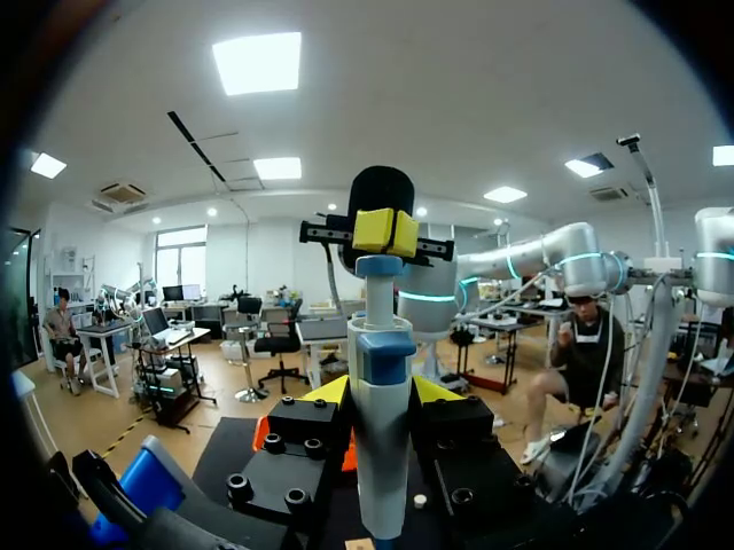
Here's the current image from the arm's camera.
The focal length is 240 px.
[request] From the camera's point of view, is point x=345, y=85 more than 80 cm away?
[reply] yep
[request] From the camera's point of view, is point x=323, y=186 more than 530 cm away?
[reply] nope
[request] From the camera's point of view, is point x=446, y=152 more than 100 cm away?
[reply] yep
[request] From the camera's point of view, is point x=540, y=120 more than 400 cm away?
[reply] nope
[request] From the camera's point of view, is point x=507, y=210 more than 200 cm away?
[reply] yep
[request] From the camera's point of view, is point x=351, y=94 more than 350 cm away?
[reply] nope
